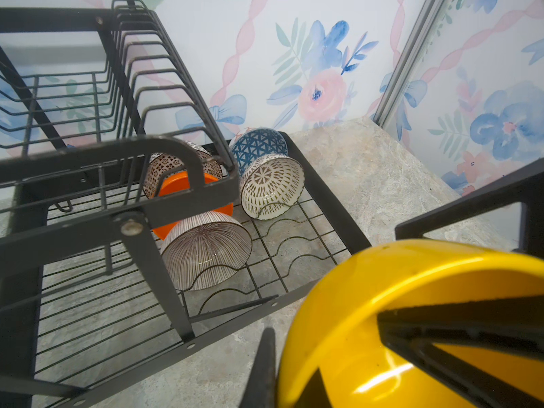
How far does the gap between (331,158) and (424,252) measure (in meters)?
0.498

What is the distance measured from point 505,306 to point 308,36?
507 mm

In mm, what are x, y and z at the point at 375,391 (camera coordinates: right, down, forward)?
(51, 86, 108)

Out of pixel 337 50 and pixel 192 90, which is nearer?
pixel 192 90

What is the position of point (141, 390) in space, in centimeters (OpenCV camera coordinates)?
(-14.4, 19.4, 25.8)

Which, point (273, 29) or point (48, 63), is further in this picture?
point (273, 29)

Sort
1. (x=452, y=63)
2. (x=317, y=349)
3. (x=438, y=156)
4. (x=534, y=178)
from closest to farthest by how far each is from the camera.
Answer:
(x=317, y=349)
(x=534, y=178)
(x=452, y=63)
(x=438, y=156)

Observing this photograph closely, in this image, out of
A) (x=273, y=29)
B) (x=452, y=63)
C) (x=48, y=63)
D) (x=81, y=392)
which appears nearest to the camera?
(x=81, y=392)

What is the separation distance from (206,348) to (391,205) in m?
0.414

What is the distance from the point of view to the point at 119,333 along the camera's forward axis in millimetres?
287

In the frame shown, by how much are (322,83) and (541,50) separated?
0.389 meters

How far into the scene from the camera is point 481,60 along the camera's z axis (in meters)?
0.461

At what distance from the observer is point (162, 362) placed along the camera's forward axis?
0.235 metres

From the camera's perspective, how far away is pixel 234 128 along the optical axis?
509 mm

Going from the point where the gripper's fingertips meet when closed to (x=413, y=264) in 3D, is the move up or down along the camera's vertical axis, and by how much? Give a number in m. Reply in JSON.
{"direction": "up", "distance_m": 0.037}

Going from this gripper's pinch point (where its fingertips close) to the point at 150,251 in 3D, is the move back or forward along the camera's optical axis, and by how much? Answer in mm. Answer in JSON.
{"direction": "forward", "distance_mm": 25}

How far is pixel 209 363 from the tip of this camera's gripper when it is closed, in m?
0.238

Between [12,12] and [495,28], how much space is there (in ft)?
2.369

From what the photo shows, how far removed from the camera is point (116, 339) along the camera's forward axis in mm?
284

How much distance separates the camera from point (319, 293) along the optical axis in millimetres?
79

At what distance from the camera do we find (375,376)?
0.109 metres

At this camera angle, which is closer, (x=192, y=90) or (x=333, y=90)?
(x=192, y=90)

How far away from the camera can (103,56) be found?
1.114ft

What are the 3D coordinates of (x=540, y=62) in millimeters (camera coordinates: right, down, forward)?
(482, -239, 390)

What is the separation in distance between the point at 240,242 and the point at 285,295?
0.301 feet

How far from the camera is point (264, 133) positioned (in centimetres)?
38.3

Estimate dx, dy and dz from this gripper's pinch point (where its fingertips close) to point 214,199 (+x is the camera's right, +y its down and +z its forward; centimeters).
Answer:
(-3.3, -5.5, 2.5)
